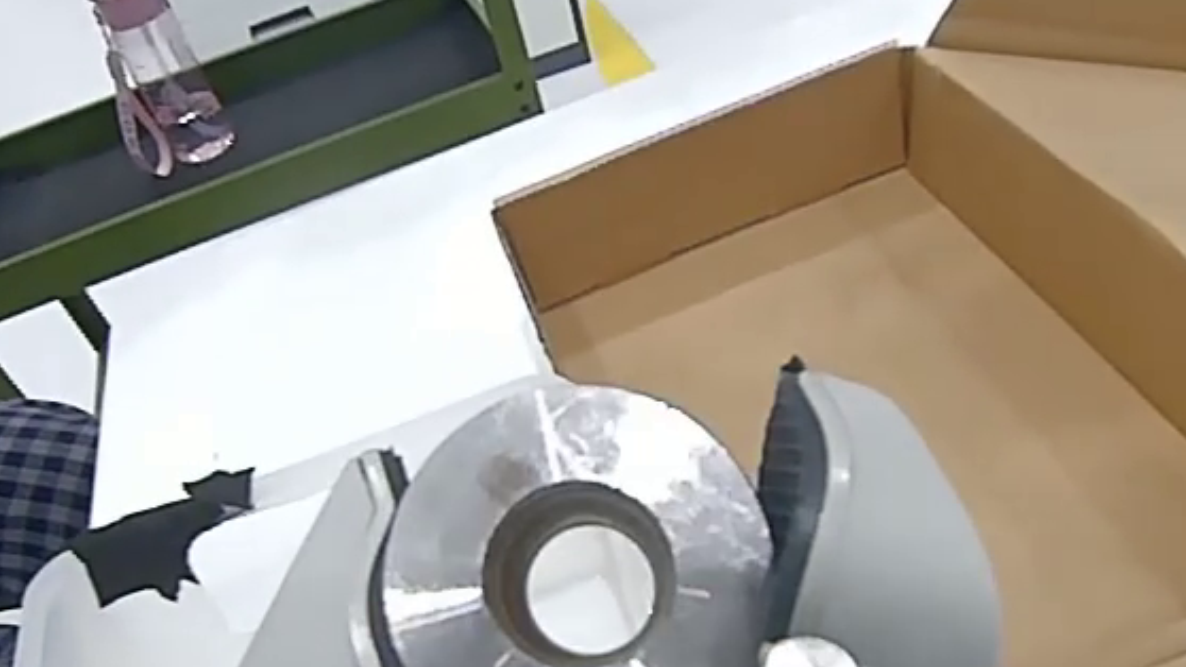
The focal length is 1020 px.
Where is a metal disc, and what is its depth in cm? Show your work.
Position in the image: (555, 455)
Edges: (383, 561), (764, 599)
Span in the image = √((764 − 383)² + (599 − 561)²) = 383 px
Real span ≈ 4.1 cm
Distance = focal length × real span / span in the image = 1020 × 4.1 / 383 = 10.9 cm
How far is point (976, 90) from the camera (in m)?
0.43
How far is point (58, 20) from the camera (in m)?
2.89
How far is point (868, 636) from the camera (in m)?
0.10
